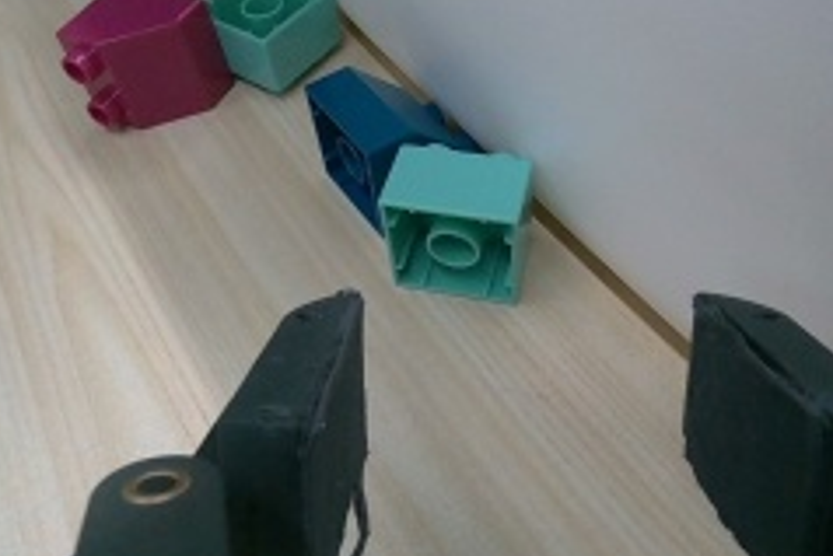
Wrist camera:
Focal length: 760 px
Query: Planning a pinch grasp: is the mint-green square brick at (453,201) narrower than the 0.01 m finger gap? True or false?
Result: false
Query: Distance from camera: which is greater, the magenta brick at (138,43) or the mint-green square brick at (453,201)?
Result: The magenta brick, by depth.
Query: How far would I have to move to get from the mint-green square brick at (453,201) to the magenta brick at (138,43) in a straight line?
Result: It comes to 11.1 cm.
